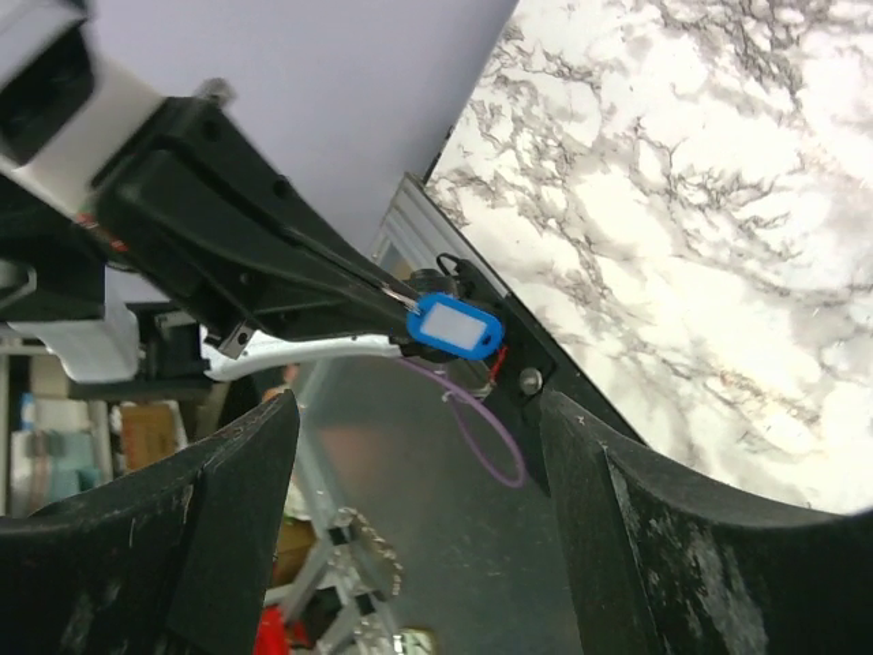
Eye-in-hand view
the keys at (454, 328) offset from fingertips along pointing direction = 66 mm
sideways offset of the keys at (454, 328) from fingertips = Right 13 mm
